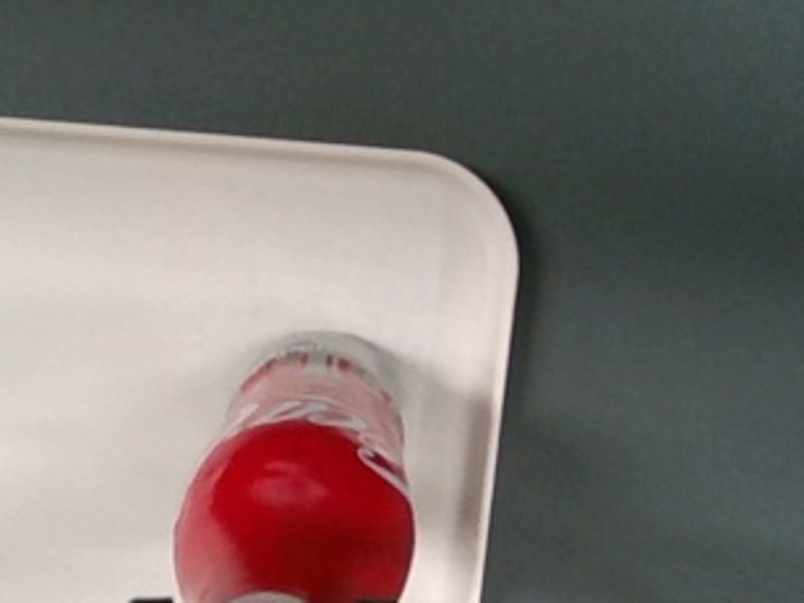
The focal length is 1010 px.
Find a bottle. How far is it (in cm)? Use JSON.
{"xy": [296, 525], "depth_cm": 18.1}
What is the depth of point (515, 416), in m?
0.311
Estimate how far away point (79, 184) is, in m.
0.326
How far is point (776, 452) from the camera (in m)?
0.300
